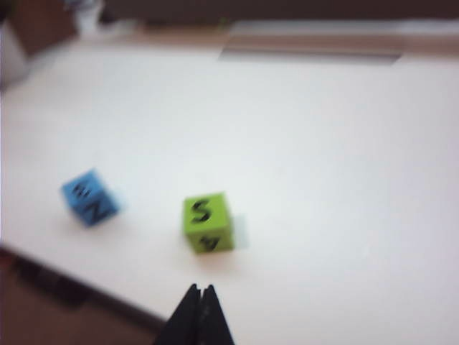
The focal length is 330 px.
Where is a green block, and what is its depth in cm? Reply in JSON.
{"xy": [208, 229], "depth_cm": 36.3}
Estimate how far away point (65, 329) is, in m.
0.366
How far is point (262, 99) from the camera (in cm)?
62.3
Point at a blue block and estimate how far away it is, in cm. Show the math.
Pixel: (87, 197)
Edge pixels: (75, 179), (102, 219)
Apparent size = sqrt((102 - 75)**2 + (219 - 179)**2) = 48 px
Real size ~ 6.8 cm
Depth = focal length * real size / apparent size = 330 * 6.8 / 48 = 46.8 cm
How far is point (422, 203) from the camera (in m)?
0.402
